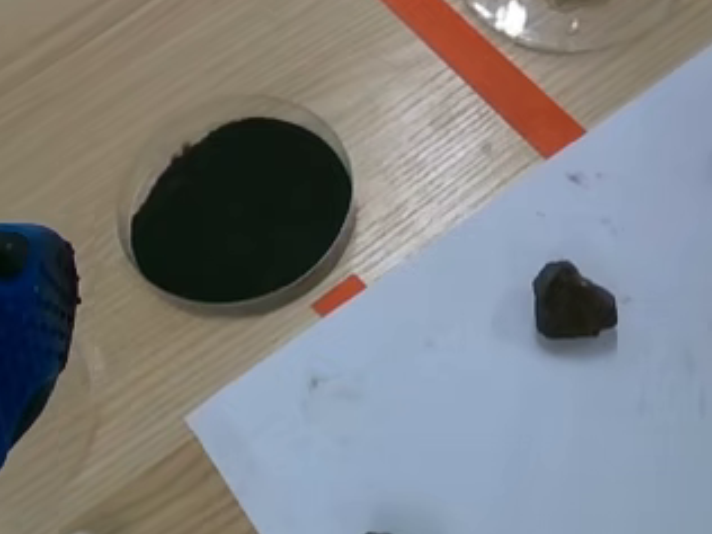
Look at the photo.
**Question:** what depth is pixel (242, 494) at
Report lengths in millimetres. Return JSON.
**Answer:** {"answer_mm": 287}

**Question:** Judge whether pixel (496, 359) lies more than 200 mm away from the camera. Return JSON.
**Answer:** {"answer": true}

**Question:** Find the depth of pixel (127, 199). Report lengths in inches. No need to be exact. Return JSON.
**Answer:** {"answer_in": 14}

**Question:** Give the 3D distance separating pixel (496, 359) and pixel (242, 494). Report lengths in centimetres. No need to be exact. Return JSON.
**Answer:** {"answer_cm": 9}

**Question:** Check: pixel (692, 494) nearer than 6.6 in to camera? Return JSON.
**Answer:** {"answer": false}

